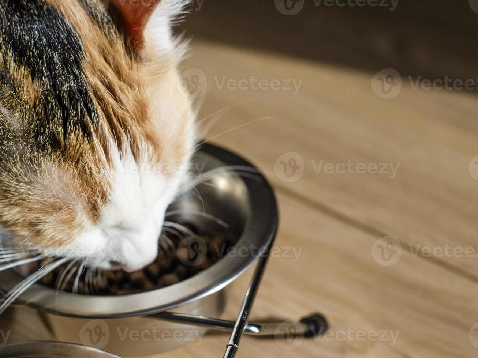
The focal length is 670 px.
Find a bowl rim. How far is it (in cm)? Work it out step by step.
Pixel: (174, 292)
Endpoints: (29, 305), (276, 214)
Span in the image = √((276 − 29)² + (305 − 214)²) = 263 px
True span ≈ 11.5 cm
Distance = focal length × true span / span in the image = 670 × 11.5 / 263 = 29.3 cm
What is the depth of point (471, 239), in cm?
36.9
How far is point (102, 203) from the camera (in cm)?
28.0
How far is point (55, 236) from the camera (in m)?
0.287
